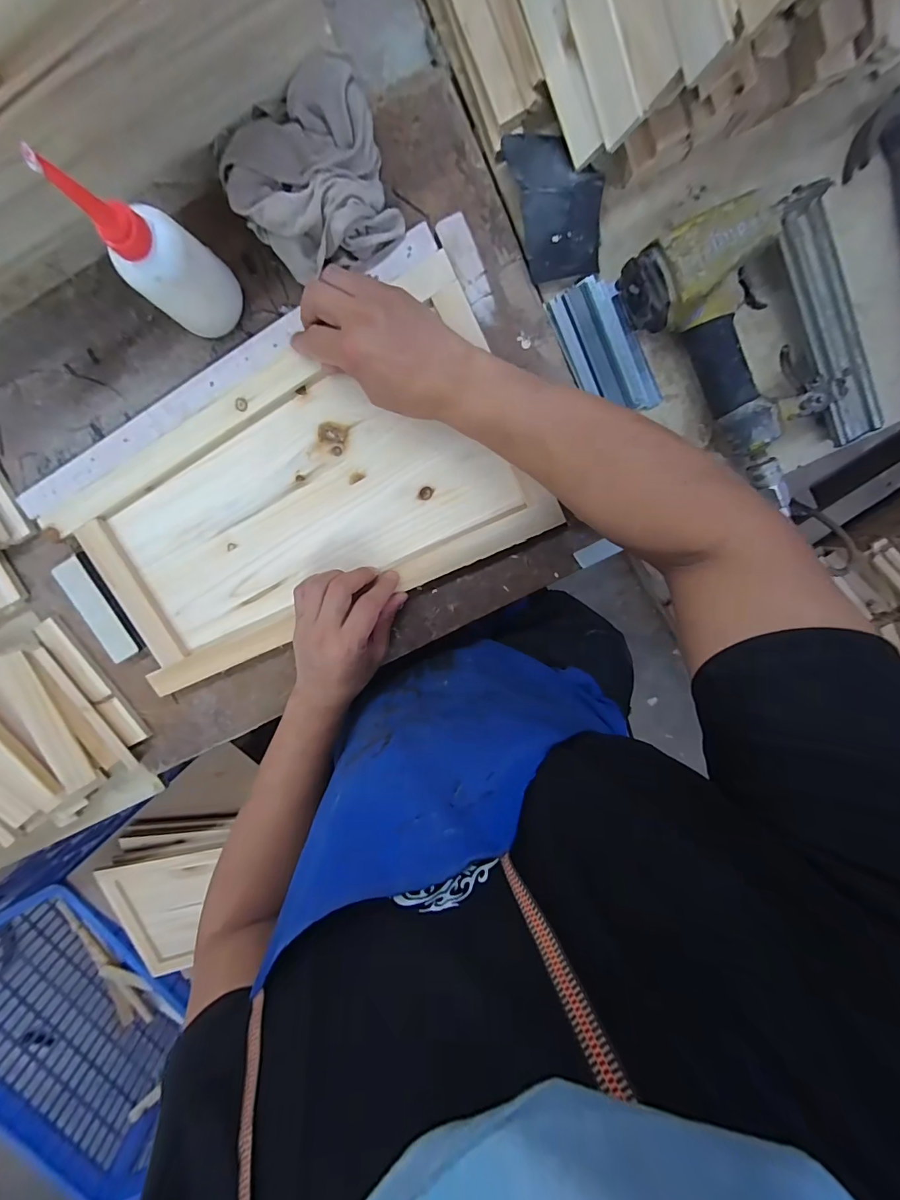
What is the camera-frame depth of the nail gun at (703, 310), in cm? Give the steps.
Edge pixels: (703, 210), (868, 435)
Physical size parallel to the image plane ≈ 23.8 cm
Size in pixels = √((868 − 703)² + (435 − 210)²) = 279 px
Focal length ≈ 430 px
Depth = focal length × physical size / size in pixels = 430 × 23.8 / 279 = 36.7 cm
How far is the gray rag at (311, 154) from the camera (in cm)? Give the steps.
Edge pixels: (296, 69), (363, 269)
Physical size parallel to the image plane ≈ 17.2 cm
Size in pixels = √((363 − 296)² + (269 − 69)²) = 211 px
Depth = focal length × physical size / size in pixels = 430 × 17.2 / 211 = 35.1 cm
